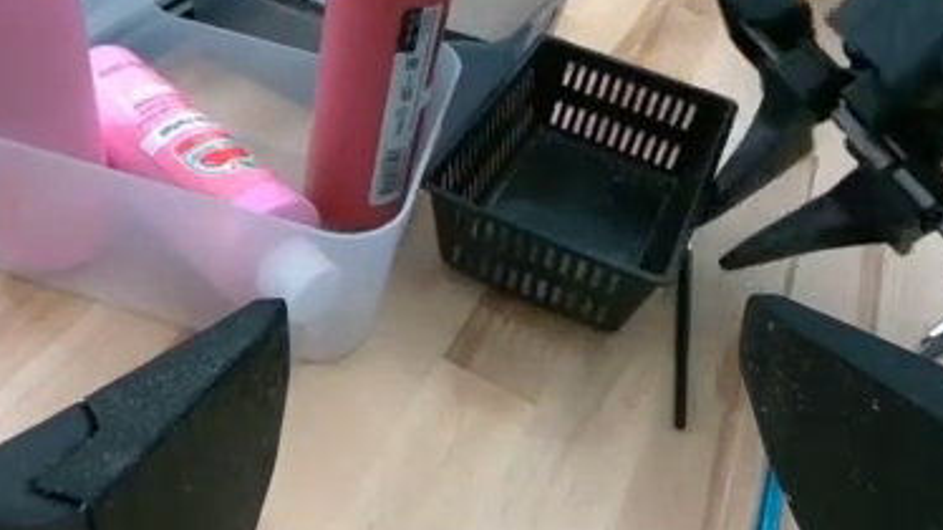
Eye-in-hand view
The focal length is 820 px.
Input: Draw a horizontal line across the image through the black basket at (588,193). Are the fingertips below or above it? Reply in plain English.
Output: The fingertips appear below the black basket at (588,193) in the image.
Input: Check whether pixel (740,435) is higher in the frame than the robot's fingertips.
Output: No.
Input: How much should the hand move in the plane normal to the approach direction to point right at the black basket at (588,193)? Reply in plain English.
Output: Move the gripper 6.7 cm right and 9.7 cm down.
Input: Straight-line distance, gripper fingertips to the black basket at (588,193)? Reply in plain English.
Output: My estimate: 33.6 cm.
